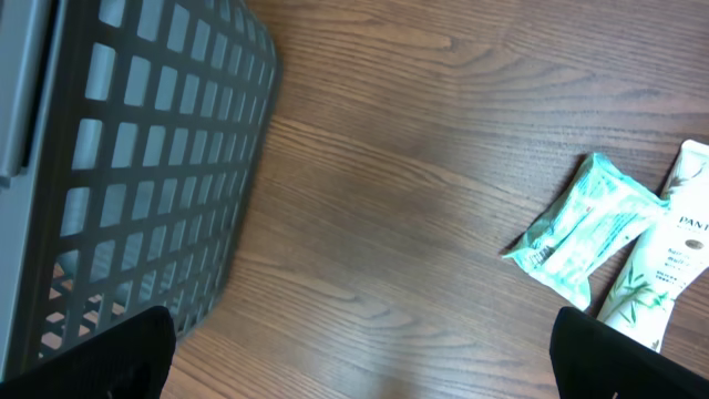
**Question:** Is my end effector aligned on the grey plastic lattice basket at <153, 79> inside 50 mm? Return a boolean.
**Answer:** false

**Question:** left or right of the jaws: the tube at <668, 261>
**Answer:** right

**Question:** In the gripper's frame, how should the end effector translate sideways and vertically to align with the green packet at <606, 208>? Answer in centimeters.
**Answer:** 21.8 cm to the right, 7.0 cm down

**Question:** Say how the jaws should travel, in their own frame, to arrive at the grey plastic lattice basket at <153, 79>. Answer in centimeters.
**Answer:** 11.5 cm to the left, 4.5 cm up, 14.1 cm forward

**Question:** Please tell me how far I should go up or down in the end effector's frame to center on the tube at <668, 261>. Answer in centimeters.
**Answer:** 11.3 cm down

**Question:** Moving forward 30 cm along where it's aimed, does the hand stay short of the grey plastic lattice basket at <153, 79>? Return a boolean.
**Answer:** false

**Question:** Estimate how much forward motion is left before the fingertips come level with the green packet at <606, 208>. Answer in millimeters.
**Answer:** about 205 mm

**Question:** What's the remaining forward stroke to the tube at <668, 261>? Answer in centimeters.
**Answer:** about 18.7 cm

